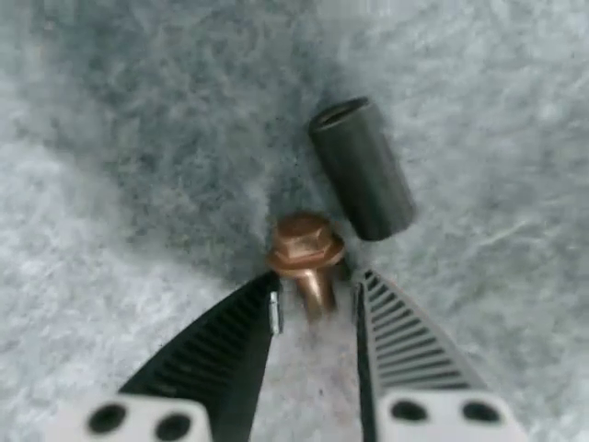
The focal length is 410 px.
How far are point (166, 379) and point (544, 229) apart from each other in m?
0.13

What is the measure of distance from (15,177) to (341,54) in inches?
3.34

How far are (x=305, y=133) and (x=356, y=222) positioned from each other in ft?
0.09

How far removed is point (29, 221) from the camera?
0.10m

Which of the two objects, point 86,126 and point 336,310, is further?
point 336,310

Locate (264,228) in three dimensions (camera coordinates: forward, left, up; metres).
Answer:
(0.116, 0.008, -0.002)

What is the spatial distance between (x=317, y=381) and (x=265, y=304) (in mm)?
39

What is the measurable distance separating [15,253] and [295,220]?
7.0 centimetres

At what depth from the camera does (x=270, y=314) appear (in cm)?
11.5

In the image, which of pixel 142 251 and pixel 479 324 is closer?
pixel 142 251

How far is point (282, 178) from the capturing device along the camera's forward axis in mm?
113

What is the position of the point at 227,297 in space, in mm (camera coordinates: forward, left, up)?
(111, 18, -21)

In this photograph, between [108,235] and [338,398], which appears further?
[338,398]

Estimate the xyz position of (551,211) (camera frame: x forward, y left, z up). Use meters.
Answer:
(0.140, -0.087, 0.003)

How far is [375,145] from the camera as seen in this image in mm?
107

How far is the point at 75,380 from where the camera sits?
0.11m

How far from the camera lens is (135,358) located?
0.12m

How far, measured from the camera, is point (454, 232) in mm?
132

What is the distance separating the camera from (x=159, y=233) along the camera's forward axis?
0.355ft

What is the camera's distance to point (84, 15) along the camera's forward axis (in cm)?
9.1

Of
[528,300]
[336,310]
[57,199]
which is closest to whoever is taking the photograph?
[57,199]

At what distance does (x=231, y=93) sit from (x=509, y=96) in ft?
0.27

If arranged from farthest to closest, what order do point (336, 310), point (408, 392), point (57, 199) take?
point (336, 310) → point (57, 199) → point (408, 392)
